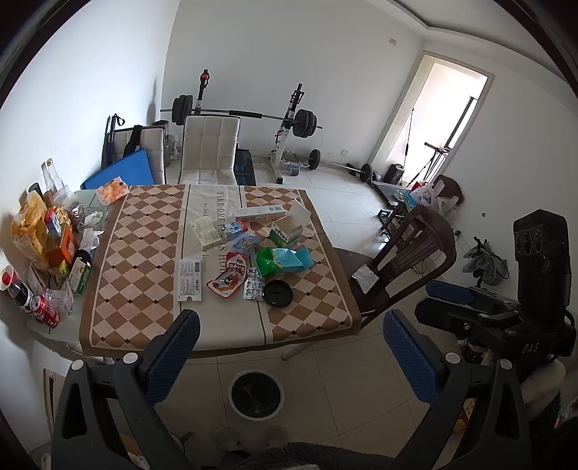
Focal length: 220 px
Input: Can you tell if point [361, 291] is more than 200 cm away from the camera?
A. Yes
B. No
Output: B. No
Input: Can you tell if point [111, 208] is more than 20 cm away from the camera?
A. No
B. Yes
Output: B. Yes
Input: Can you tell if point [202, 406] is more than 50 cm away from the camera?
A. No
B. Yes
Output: B. Yes
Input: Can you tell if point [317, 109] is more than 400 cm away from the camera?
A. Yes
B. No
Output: B. No
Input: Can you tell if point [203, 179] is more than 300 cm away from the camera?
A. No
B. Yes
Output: A. No
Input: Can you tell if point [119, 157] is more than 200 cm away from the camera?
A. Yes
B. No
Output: B. No
